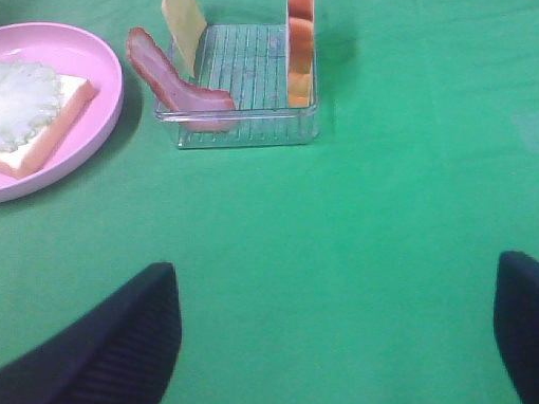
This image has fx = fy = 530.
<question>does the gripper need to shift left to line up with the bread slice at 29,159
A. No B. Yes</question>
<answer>B</answer>
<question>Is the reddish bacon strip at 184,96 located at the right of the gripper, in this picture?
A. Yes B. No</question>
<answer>B</answer>
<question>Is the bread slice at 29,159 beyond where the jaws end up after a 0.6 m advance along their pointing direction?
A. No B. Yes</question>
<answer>A</answer>
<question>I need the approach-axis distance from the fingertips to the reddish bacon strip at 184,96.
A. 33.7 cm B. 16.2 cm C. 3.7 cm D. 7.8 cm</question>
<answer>A</answer>
